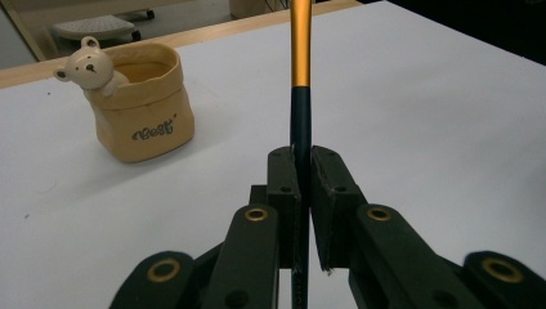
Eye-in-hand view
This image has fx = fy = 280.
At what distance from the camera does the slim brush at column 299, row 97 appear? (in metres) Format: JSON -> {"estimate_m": 0.095}
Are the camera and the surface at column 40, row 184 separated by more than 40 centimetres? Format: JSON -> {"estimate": false}
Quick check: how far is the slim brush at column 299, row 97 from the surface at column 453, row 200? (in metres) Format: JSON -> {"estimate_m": 0.205}
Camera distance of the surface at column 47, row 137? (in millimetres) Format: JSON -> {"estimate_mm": 271}
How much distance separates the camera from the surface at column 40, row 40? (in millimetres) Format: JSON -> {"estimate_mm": 1206}
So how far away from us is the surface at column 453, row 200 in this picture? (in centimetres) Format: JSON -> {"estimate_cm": 23.2}
